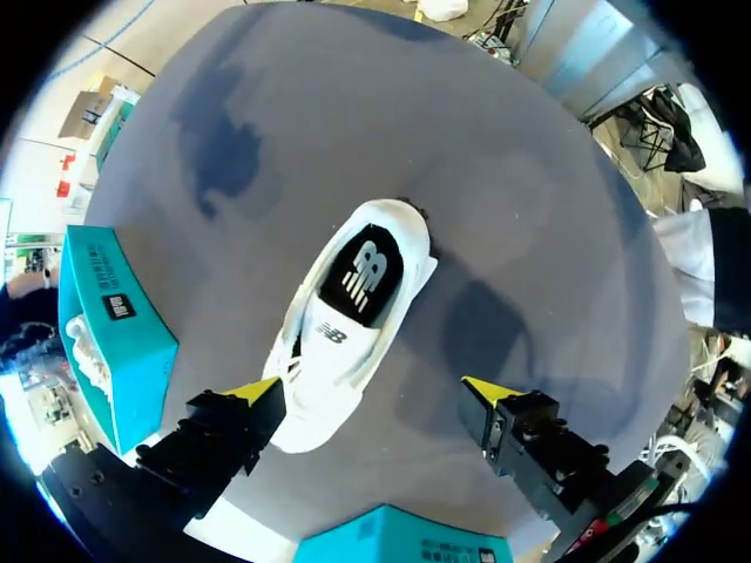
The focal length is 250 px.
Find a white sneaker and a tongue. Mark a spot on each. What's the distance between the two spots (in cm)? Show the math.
White sneaker: pixel (350, 304), depth ≈ 22.0 cm
Tongue: pixel (335, 343), depth ≈ 16.7 cm
Offset across the image ≈ 2.4 cm
Depth offset = 22.0 - 16.7 = 5.3 cm
Total distance = √(offset across the image² + depth offset²) = √(2.4² + 5.3²) = 5.8 cm
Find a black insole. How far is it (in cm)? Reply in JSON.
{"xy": [366, 272], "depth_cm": 21.6}
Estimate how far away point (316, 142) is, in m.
0.252
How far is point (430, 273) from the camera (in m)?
0.244
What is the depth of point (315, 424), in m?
0.200
